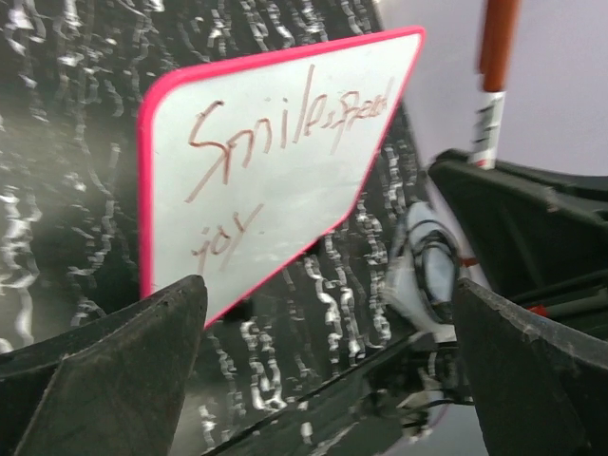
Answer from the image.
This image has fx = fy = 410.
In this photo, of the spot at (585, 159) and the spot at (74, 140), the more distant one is the spot at (585, 159).
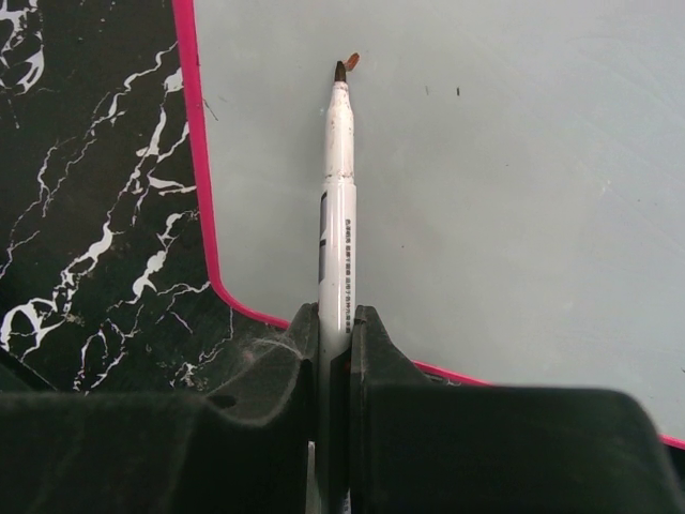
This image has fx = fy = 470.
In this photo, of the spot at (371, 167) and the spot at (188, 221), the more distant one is the spot at (188, 221).
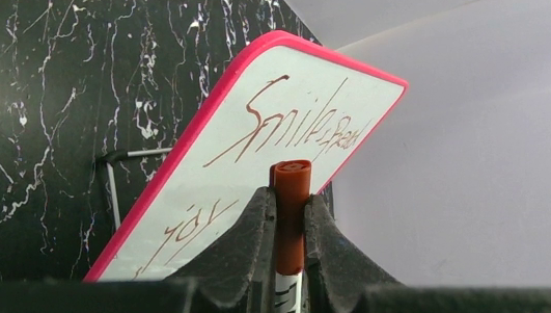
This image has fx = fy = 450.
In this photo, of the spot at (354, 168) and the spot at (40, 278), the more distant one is the spot at (354, 168).
